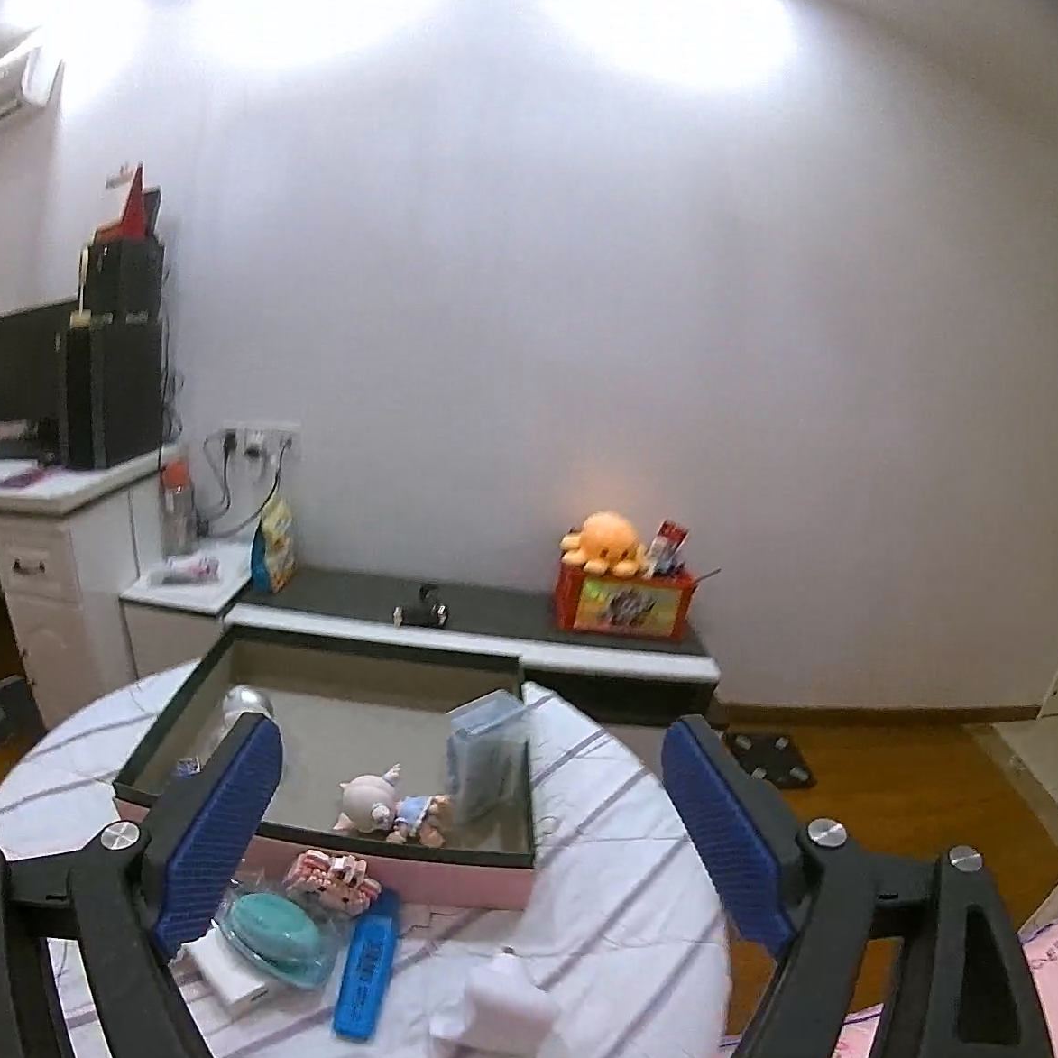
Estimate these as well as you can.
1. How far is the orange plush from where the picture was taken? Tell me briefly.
Somewhere near 1260 millimeters.
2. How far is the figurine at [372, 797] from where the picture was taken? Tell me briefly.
Somewhere near 343 millimeters.
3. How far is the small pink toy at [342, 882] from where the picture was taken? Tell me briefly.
Somewhere near 275 millimeters.
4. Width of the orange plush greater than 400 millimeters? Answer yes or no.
no
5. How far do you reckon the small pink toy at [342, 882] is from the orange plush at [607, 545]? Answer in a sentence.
It comes to 1088 millimeters.
